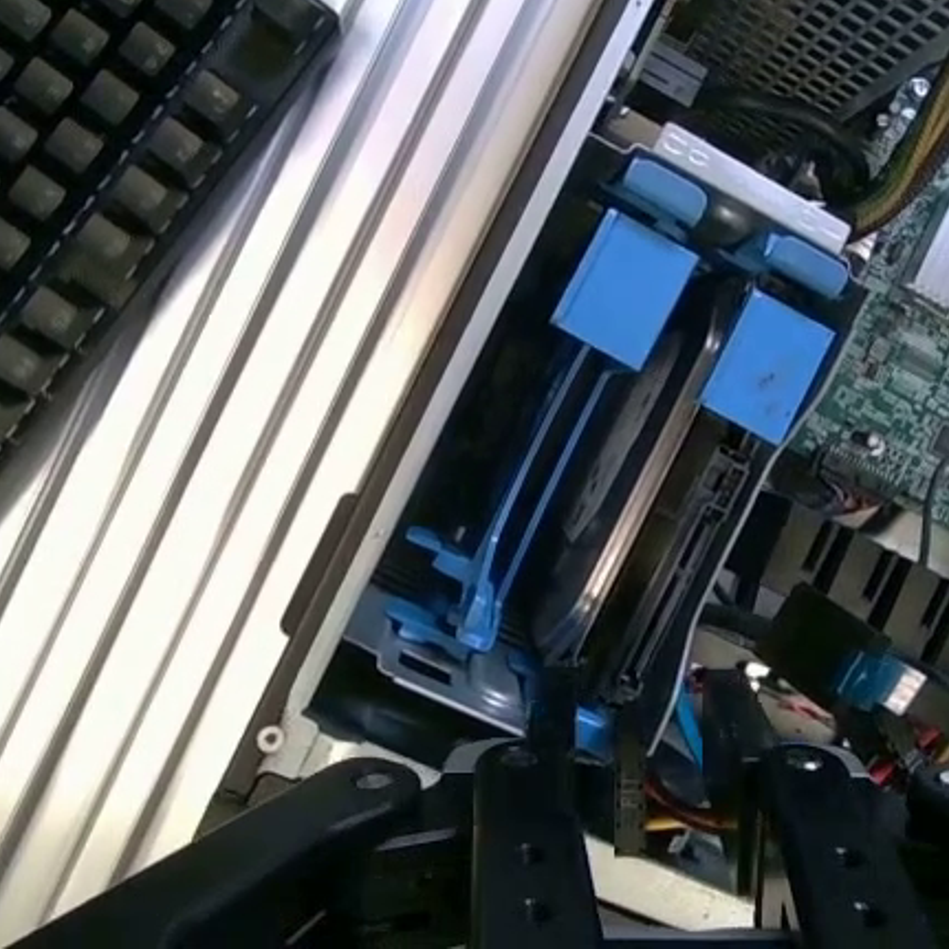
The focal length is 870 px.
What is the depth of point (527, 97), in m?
0.331
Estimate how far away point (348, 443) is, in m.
0.330
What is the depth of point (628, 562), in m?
0.184
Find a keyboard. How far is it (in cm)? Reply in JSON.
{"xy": [31, 177], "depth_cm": 27.2}
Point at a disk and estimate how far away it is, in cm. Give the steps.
Location: (619, 470)
Endpoints: (537, 646), (699, 306)
Span in pixels = sqrt((699 - 537)**2 + (646 - 306)**2) = 377 px
Real span ~ 8.7 cm
Depth = focal length * real span / span in pixels = 870 * 8.7 / 377 = 20.1 cm
